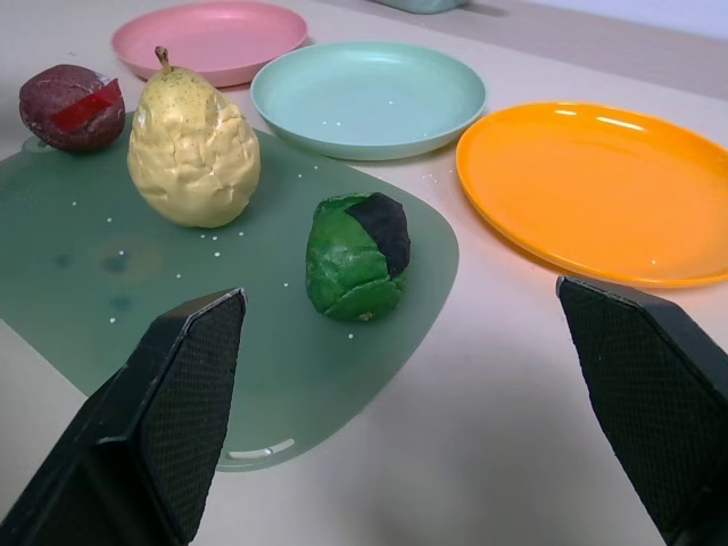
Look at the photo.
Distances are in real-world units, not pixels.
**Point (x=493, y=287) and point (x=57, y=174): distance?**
~0.297 metres

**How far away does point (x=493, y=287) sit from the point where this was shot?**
~0.242 metres

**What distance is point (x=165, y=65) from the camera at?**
~0.223 metres

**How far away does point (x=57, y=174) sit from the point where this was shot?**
~0.307 metres

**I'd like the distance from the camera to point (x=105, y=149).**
~0.330 metres

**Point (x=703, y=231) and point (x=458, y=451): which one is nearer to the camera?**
point (x=458, y=451)

